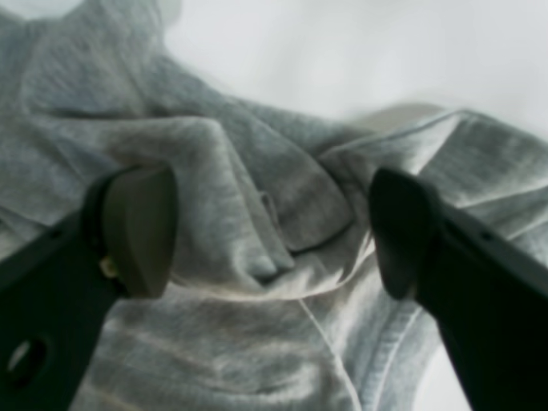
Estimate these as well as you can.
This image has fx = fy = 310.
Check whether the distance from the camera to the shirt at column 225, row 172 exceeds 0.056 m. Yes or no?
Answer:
yes
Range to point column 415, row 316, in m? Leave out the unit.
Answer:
0.111
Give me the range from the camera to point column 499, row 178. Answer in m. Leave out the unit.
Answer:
0.097
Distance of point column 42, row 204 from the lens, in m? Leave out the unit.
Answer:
0.110
